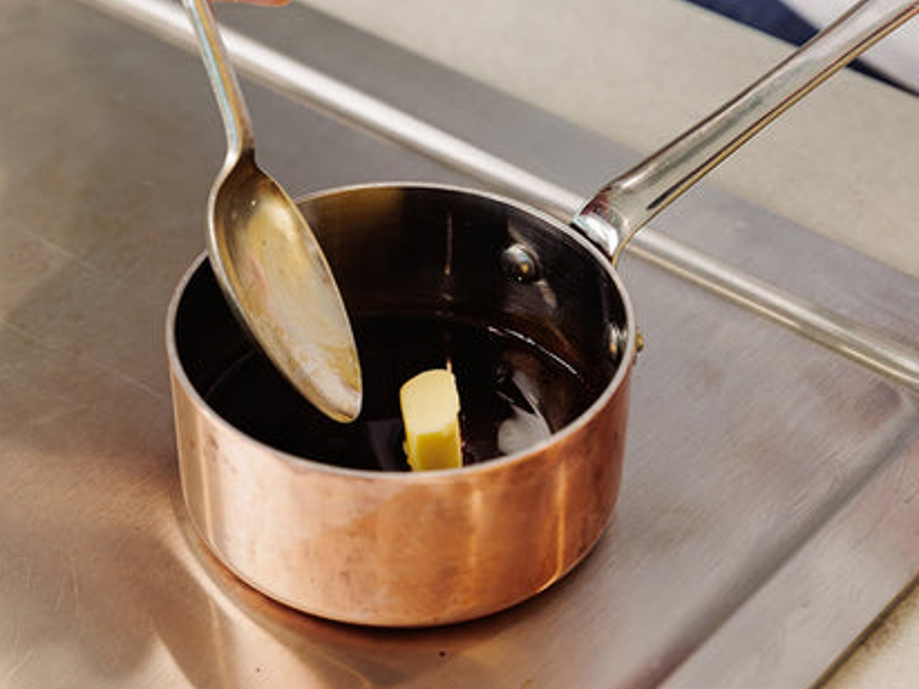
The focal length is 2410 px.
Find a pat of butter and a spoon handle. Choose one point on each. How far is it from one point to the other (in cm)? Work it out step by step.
Pat of butter: pixel (432, 421), depth ≈ 61.0 cm
Spoon handle: pixel (215, 59), depth ≈ 66.5 cm
Gap in the image plane ≈ 11.3 cm
Depth gap = 66.5 - 61.0 = 5.5 cm
Straight-line distance = √(gap in the image plane² + depth gap²) = √(11.3² + 5.5²) = 12.6 cm
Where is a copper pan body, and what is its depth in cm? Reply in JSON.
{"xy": [405, 511], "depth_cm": 57.9}
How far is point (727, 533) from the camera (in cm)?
65.9
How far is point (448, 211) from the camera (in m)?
0.665
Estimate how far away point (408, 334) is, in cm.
67.2
